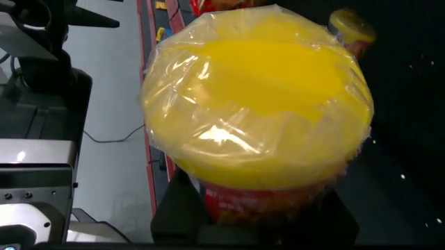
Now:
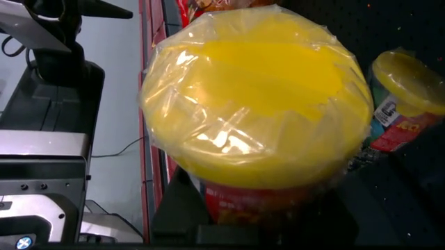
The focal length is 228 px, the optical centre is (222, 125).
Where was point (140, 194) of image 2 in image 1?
[145, 174]
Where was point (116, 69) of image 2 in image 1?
[118, 64]
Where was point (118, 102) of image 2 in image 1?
[121, 93]
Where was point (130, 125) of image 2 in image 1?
[133, 114]
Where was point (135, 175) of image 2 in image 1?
[140, 157]
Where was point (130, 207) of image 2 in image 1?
[136, 185]
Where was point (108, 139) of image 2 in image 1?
[114, 126]
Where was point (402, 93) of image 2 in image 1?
[342, 25]
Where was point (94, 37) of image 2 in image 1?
[96, 35]
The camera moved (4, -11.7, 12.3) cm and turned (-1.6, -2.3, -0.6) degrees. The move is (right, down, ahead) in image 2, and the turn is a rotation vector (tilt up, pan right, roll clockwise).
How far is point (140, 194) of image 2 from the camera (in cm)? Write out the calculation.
Same point in image 1: (145, 174)
Lens distortion: small
With the camera's turn undone = (145, 174) rotated by (1.6, 2.3, 0.6) degrees = (155, 166)
Disparity in y = 166 - 194 = -28 px
Pixels from centre = 166 - 125 = 41 px
Depth = (focal length * move down - pixels from centre * move ahead) / disparity = (228 * (-11.7) - 41 * 12.3) / (-28) = (-2667.6 - 504.3) / (-28) = -3171.9 / (-28) = 113.3 cm
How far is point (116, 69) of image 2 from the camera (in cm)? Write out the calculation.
Same point in image 1: (118, 64)
Lens distortion: small
With the camera's turn undone = (118, 64) rotated by (1.6, 2.3, 0.6) degrees = (129, 57)
Disparity in x = 129 - 116 = 13 px
Pixels from centre = 129 - 222 = -93 px
Depth = (focal length * move right - pixels from centre * move ahead) / disparity = (228 * 4 - (-93) * 12.3) / 13 = (912 - (-1143.9)) / 13 = 2055.9 / 13 = 158.1 cm
